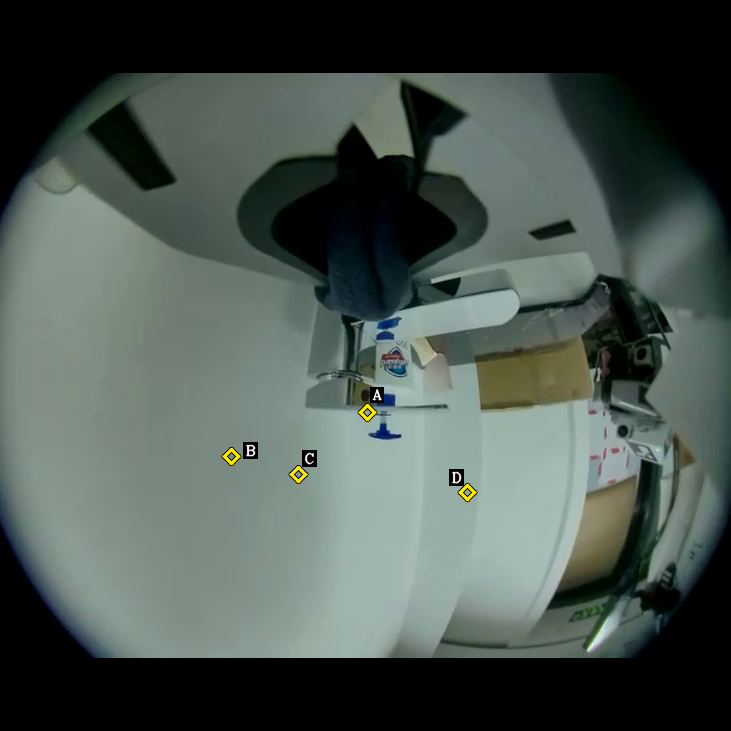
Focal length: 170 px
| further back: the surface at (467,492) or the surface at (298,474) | surface at (467,492) |
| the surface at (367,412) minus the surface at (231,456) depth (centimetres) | 18.4 |
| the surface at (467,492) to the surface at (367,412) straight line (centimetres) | 52.2 |
